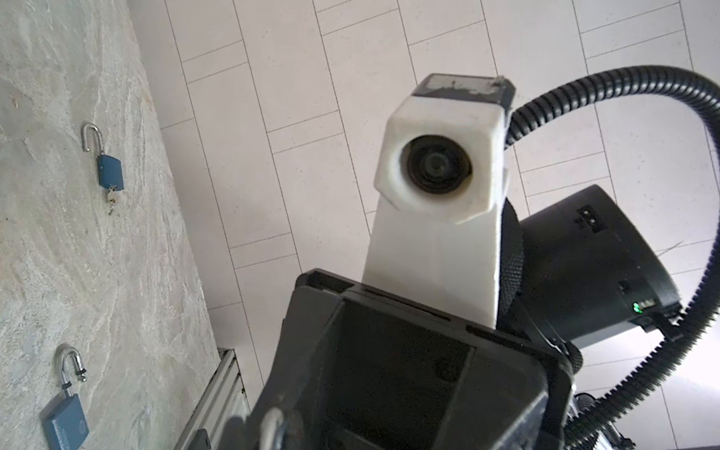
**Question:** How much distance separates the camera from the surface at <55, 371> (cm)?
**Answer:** About 32.4 cm

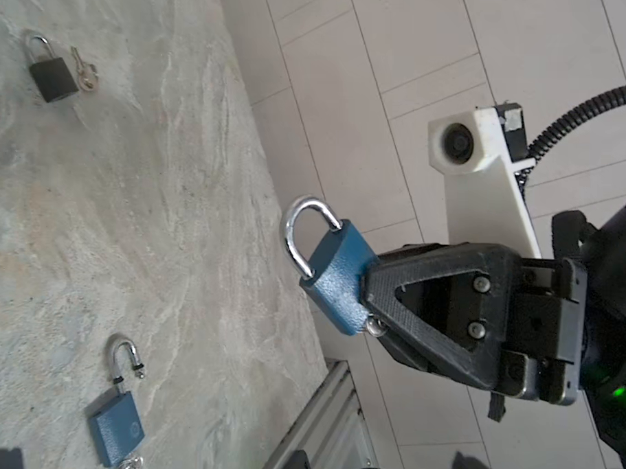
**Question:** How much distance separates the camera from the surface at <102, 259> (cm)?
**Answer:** About 35.3 cm

